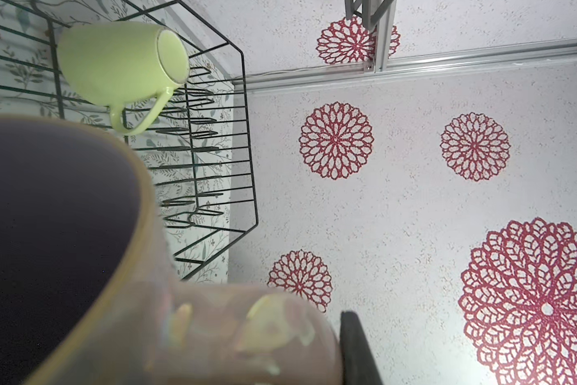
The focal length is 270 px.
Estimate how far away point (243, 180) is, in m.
0.784
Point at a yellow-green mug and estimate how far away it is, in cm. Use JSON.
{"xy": [123, 61], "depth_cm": 29.0}
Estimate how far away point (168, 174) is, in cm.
48.8
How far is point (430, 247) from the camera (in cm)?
68.0
